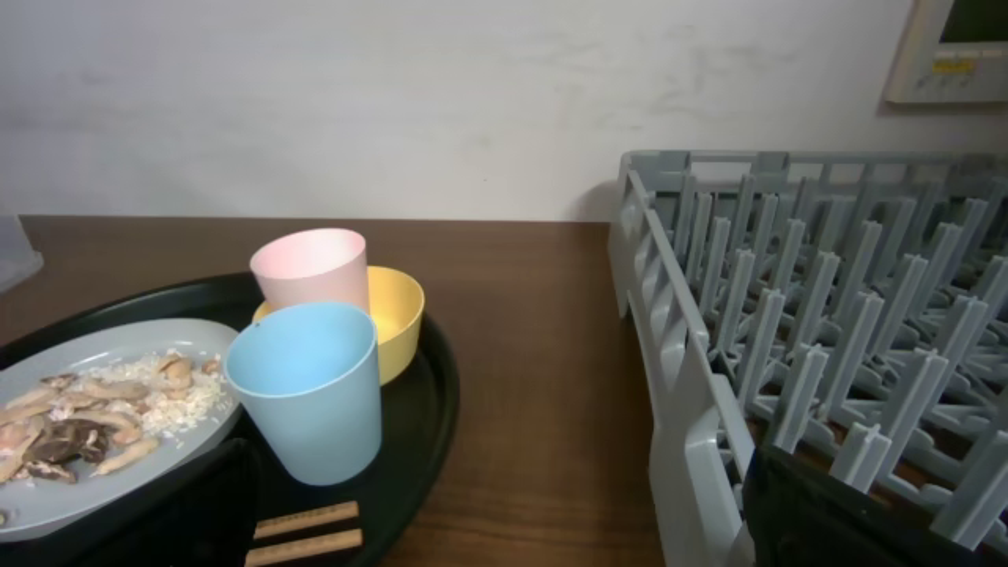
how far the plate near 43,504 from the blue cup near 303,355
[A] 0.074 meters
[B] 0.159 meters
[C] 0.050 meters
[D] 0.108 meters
B
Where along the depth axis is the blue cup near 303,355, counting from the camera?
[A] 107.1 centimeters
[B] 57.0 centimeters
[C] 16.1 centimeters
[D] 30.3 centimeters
D
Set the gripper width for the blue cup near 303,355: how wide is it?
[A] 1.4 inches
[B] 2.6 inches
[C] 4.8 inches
B
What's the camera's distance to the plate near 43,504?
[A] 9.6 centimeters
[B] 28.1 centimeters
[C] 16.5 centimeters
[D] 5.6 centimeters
B
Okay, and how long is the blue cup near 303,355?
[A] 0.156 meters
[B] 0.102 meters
B
